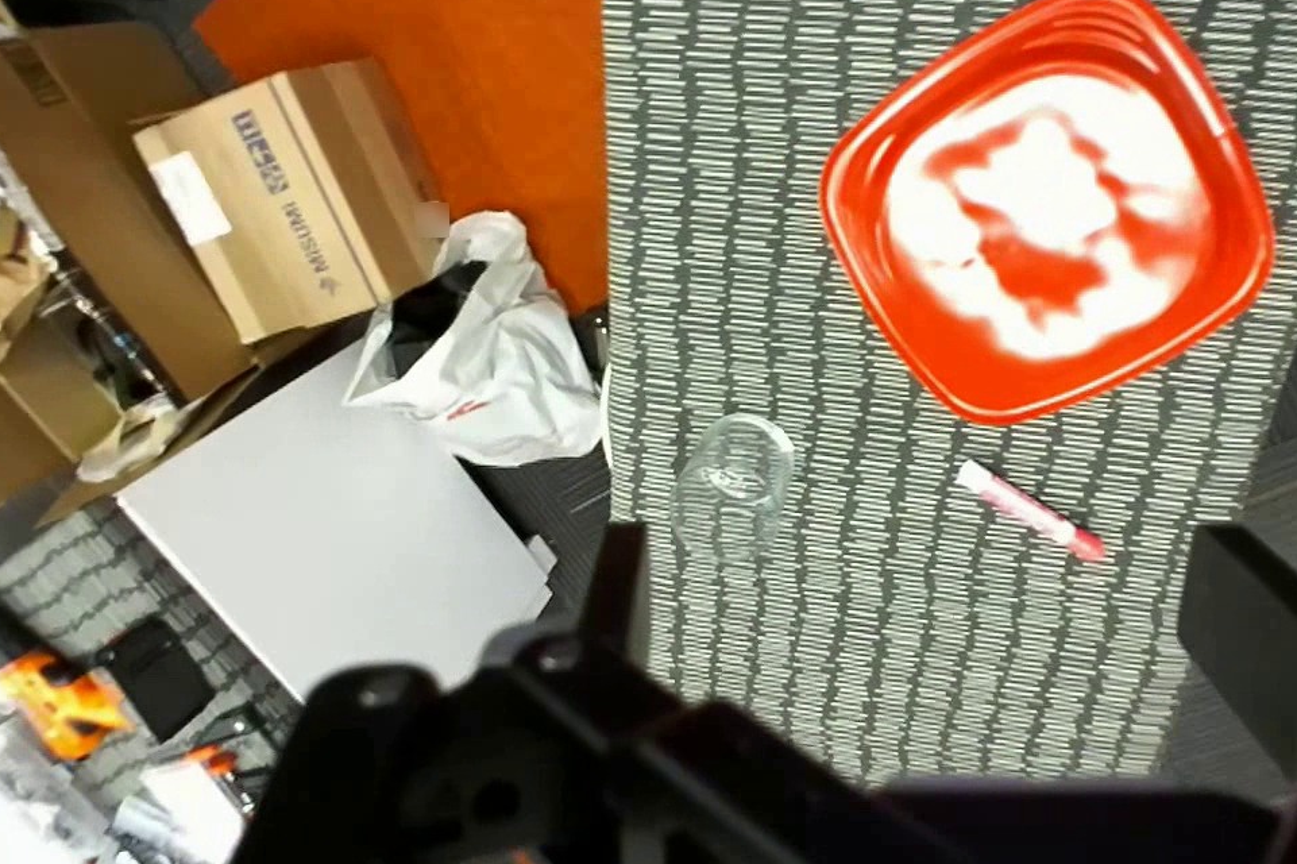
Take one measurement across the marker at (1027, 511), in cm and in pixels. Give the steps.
Real size ≈ 13.6 cm
Edges: (959, 470), (1107, 561)
Apparent size = sqrt((1107 - 959)^2 + (561 - 470)^2) = 174 px
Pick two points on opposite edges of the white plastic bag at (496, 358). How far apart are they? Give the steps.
Real size ≈ 28.2 cm
Edges: (451, 452), (540, 268)
Apparent size = sqrt((540 - 451)^2 + (452 - 268)^2) = 204 px
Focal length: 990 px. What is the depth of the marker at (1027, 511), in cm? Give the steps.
Distance from the camera = focal length * real size / apparent size = 990 * 13.6 / 174 = 77.4 cm
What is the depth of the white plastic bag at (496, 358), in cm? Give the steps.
Distance from the camera = focal length * real size / apparent size = 990 * 28.2 / 204 = 136.9 cm
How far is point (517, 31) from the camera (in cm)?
122.7
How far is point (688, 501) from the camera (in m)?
0.801
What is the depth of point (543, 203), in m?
1.319
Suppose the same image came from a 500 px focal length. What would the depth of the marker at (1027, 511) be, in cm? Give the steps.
Distance from the camera = focal length * real size / apparent size = 500 * 13.6 / 174 = 39.1 cm
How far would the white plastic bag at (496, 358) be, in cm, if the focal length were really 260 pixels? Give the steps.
Distance from the camera = focal length * real size / apparent size = 260 * 28.2 / 204 = 35.9 cm
